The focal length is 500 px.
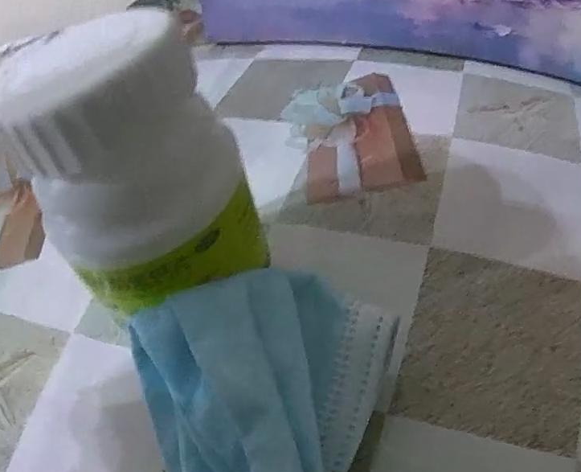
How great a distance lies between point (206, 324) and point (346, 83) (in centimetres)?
18.2

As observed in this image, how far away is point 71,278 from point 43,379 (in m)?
0.047

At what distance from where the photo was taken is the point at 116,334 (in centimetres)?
17.4

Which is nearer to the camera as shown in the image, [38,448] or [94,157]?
[94,157]

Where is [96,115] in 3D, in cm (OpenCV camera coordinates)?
(-3.8, -2.6, 9.2)

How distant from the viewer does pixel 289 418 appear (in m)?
0.109

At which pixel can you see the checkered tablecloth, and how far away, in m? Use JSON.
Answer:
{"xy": [506, 316], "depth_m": 0.153}

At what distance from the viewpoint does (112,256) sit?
11.7 centimetres

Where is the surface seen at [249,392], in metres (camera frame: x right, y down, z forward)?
(-0.010, 0.036, 0.110)

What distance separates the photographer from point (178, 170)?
11.3cm

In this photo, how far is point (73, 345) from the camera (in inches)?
6.86

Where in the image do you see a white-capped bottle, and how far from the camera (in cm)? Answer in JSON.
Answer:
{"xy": [128, 155], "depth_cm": 10.3}

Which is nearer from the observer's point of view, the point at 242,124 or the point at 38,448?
the point at 38,448

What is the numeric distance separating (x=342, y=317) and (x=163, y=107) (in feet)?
0.227

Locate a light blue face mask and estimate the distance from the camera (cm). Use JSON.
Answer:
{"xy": [257, 380], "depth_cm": 11.2}

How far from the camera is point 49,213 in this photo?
115 mm

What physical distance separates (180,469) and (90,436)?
50mm

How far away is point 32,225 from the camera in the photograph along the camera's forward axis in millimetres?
224

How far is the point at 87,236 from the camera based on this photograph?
114 mm

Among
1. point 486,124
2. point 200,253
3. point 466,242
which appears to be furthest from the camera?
point 486,124
